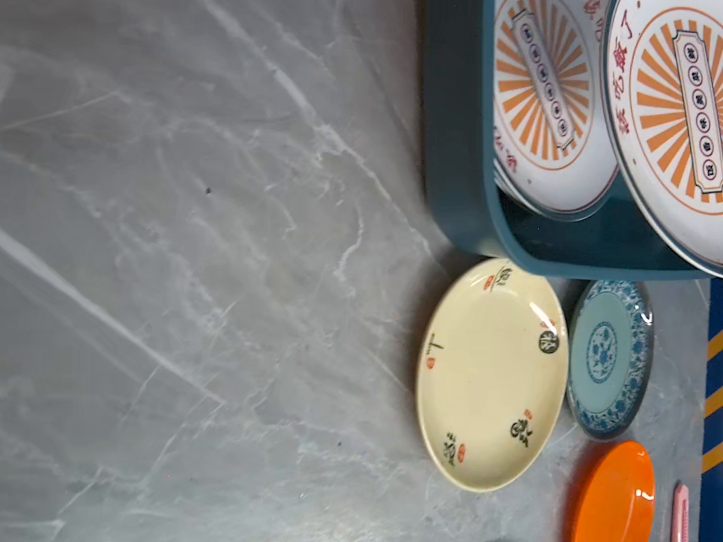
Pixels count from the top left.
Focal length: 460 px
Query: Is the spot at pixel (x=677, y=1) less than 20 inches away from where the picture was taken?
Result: Yes.
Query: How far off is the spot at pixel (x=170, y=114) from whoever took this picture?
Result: 22 centimetres.
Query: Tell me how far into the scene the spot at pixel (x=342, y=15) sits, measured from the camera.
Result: 26 centimetres.
